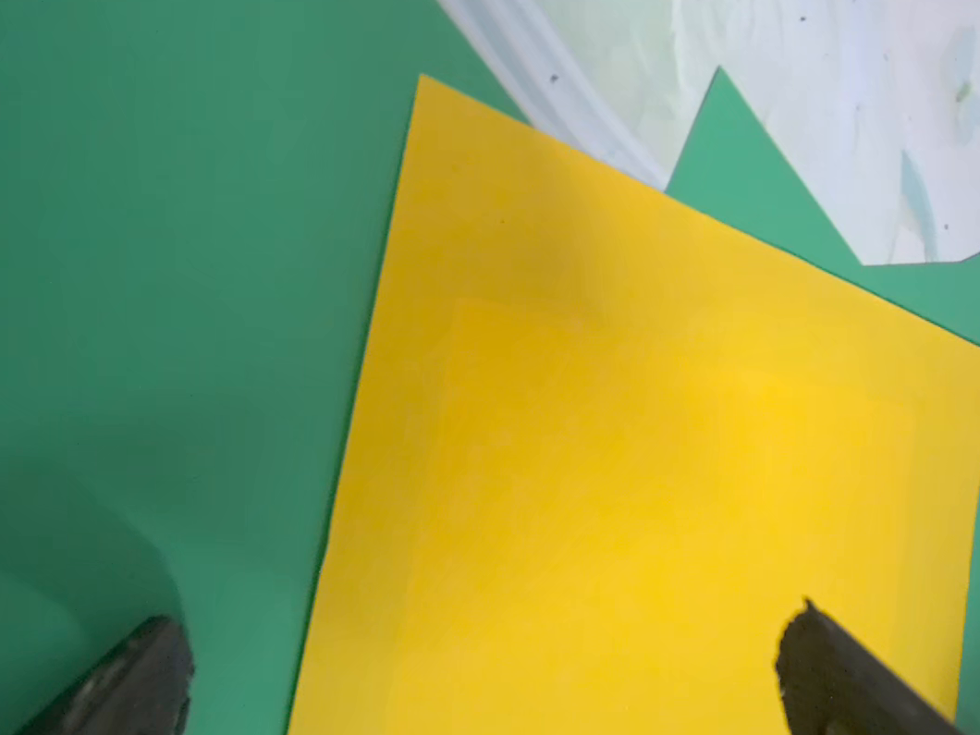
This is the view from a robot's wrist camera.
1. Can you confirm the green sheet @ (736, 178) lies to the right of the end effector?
Yes
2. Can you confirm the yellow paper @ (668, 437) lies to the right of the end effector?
Yes
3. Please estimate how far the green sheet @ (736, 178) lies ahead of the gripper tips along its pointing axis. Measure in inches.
The remaining forward travel before the fingers are even with the green sheet @ (736, 178) is 4.1 in.
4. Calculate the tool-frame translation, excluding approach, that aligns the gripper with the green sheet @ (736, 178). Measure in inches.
The in-plane displacement from the gripper axis to the green sheet @ (736, 178) amounts to 2.6 in right and 1.6 in up.
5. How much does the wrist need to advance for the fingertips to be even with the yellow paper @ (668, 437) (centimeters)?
Measured along the approach axis, the fingertips are short of the yellow paper @ (668, 437) by 6.3 cm.
